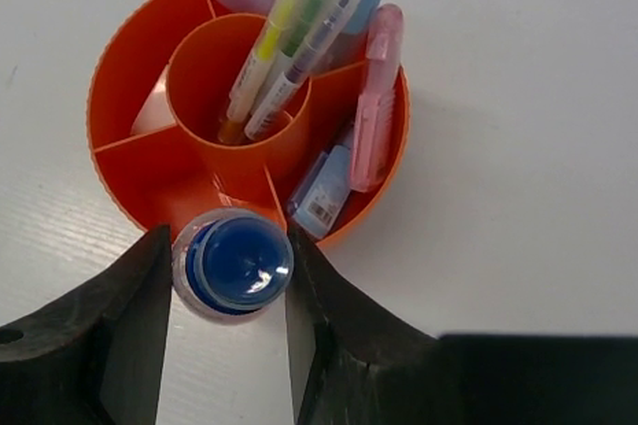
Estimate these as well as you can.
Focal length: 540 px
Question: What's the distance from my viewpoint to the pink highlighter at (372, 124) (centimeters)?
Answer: Roughly 23.9cm

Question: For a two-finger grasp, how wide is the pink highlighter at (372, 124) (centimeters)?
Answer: Roughly 1.5cm

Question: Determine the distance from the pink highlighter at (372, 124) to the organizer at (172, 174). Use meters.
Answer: Roughly 0.114m

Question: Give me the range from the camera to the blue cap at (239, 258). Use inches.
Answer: Roughly 5.2in

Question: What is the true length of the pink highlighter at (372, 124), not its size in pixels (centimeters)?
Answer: Roughly 8.2cm

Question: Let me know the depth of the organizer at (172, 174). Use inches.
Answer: Roughly 11.6in

